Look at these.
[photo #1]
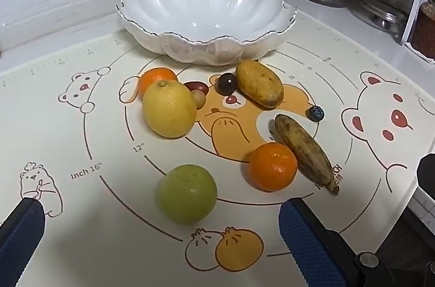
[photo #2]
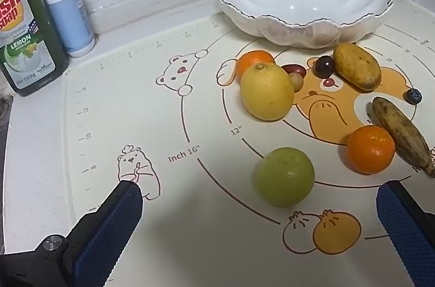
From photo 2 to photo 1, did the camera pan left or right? right
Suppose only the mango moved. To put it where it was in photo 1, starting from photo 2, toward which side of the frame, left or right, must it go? left
